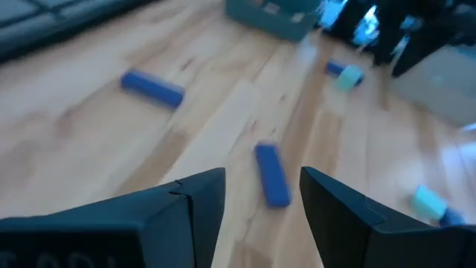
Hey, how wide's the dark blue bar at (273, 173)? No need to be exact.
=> 28 mm
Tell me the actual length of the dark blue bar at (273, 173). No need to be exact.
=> 79 mm
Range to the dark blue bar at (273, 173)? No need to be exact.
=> 264 mm
